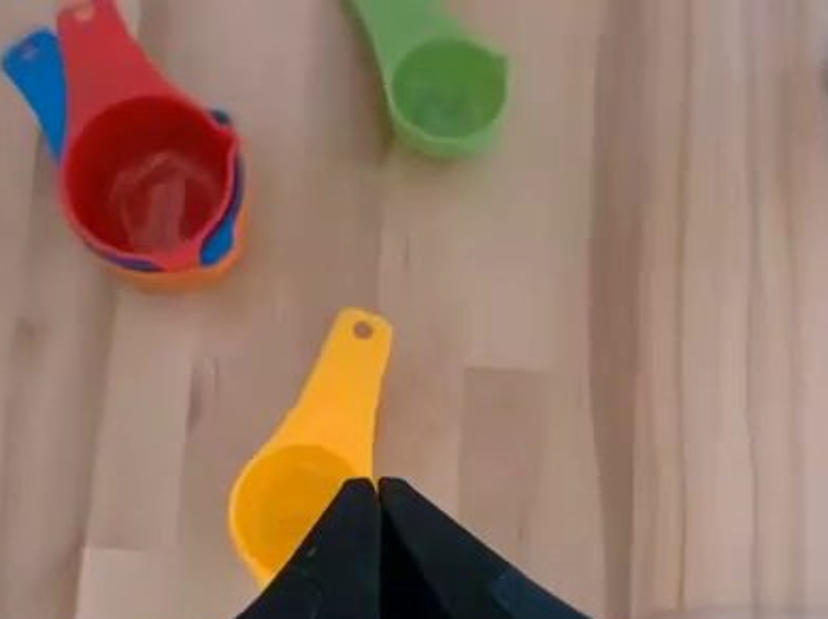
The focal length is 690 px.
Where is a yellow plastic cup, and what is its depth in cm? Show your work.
Position in the image: (313, 454)
Opposite edges: (249, 567), (390, 339)
Size in pixels = √((390 - 249)² + (567 - 339)²) = 268 px
True size ≈ 12.7 cm
Depth = focal length × true size / size in pixels = 690 × 12.7 / 268 = 32.7 cm
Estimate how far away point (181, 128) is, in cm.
32.5
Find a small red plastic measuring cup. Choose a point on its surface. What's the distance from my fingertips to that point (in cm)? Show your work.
Where the fingertips would meet: pixel (380, 506), depth ≈ 10.9 cm
Small red plastic measuring cup: pixel (147, 166), depth ≈ 34.7 cm
Forward = object depth - fingertip depth = 34.7 - 10.9 = 23.8 cm
Right of the fingertips ≈ -9.4 cm
Down from the fingertips ≈ -13.1 cm
Total distance = √(forward² + right² + down²) = √(23.8² + (-9.4)² + (-13.1)²) = 28.7 cm
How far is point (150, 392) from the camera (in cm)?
35.3
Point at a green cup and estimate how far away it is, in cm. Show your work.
Position in the image: (441, 71)
Opposite edges: (385, 87), (494, 50)
Size in pixels = √((494 - 385)² + (87 - 50)²) = 115 px
True size ≈ 5.6 cm
Depth = focal length × true size / size in pixels = 690 × 5.6 / 115 = 33.6 cm
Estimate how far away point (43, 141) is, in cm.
36.4
